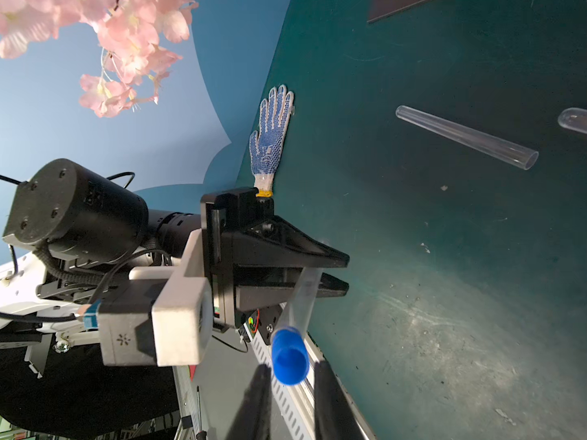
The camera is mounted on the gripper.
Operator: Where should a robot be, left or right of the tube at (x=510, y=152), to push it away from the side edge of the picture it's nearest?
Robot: Right
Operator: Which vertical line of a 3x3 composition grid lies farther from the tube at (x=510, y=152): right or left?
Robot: Left
